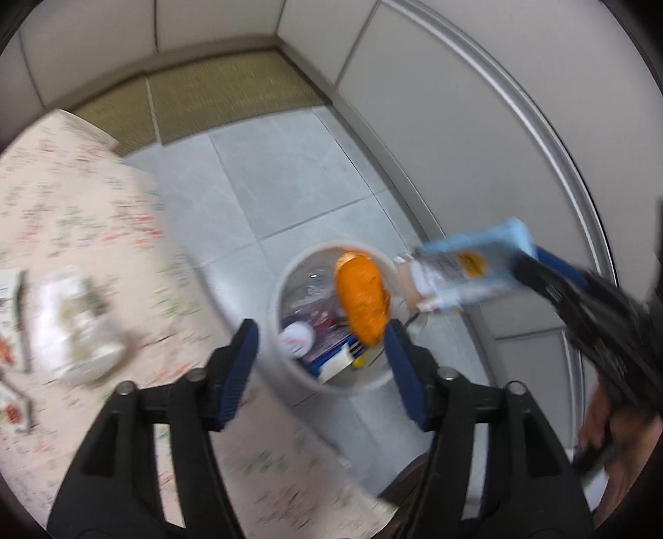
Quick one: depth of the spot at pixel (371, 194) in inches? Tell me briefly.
Roughly 22.8in from the viewpoint.

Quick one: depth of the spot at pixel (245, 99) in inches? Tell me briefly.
Roughly 22.2in from the viewpoint.

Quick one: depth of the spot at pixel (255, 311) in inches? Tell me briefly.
Roughly 16.7in from the viewpoint.

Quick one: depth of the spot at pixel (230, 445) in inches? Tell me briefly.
Roughly 5.5in from the viewpoint.

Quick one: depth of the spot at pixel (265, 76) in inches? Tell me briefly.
Roughly 24.2in from the viewpoint.

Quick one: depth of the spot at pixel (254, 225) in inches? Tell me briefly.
Roughly 18.6in from the viewpoint.

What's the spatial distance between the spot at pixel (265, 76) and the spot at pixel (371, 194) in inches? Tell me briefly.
That's roughly 19.5in.

